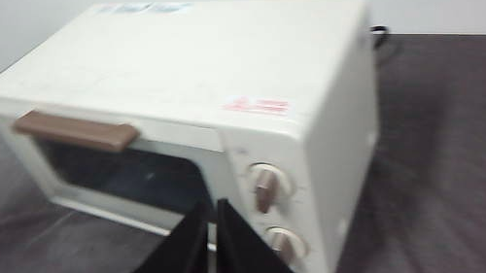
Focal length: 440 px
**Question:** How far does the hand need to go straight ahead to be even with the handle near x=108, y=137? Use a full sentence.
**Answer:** Depth-wise, along the approach, the handle near x=108, y=137 lies in front of the fingers by 22.8 centimetres.

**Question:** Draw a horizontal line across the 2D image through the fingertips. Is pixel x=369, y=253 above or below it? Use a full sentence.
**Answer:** Pixel x=369, y=253 appears below the fingertips in the 2D image.

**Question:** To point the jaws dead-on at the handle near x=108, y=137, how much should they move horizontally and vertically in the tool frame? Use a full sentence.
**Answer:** Aligning the claw with the handle near x=108, y=137 in the end effector's frame takes 8.5 centimetres to the left and 8.2 centimetres down.

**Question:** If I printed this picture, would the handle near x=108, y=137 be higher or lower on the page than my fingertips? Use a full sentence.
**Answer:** The handle near x=108, y=137 is higher in the picture.

